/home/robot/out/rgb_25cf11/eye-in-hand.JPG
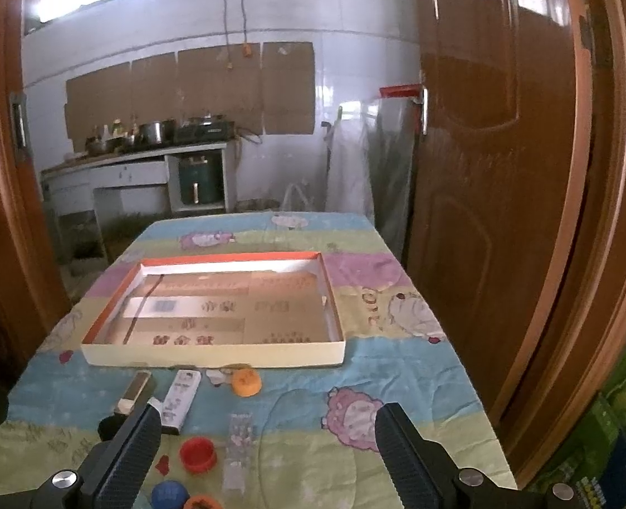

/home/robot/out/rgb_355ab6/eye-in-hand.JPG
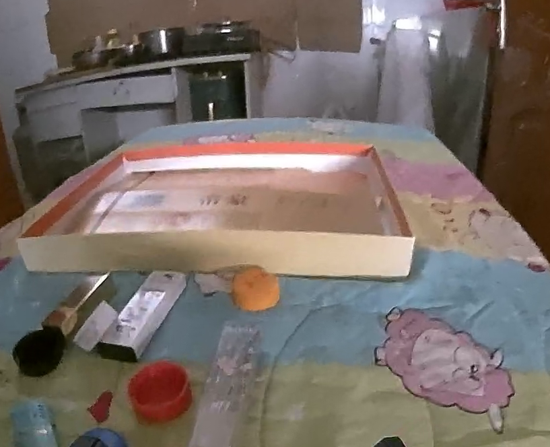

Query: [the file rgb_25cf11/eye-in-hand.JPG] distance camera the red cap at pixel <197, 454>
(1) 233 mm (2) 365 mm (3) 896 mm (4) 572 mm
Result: 1
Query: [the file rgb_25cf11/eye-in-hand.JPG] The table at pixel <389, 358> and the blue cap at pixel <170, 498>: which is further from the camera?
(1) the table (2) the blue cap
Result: 1
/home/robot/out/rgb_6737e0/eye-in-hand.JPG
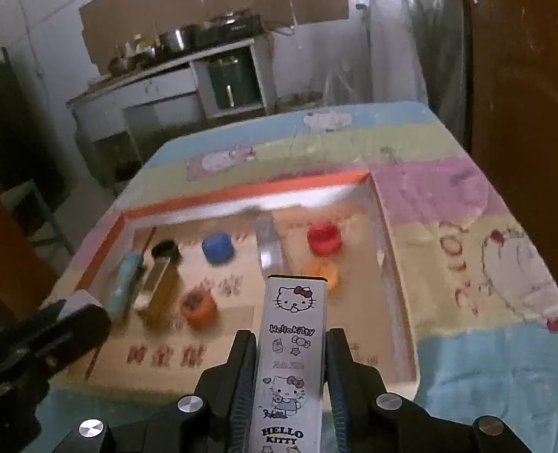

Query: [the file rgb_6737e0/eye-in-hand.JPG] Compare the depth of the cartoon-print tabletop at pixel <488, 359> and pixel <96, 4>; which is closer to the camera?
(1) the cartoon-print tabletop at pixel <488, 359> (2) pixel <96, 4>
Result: 1
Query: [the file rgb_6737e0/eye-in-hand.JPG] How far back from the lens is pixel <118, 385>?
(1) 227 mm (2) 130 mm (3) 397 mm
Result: 1
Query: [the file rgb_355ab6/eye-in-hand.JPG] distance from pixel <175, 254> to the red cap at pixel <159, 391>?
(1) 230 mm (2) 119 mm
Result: 2
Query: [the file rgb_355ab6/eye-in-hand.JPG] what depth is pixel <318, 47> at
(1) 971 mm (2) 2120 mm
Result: 2
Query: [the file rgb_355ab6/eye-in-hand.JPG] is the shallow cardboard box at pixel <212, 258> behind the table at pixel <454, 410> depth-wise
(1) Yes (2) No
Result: 1
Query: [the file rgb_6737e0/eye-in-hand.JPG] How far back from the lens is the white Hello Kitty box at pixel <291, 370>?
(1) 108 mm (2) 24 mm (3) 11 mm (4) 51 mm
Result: 1
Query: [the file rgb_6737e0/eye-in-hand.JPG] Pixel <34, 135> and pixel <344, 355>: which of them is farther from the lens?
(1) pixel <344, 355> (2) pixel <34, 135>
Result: 2
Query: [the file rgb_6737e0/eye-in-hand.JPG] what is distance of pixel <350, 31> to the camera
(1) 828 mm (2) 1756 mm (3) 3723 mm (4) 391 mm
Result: 2
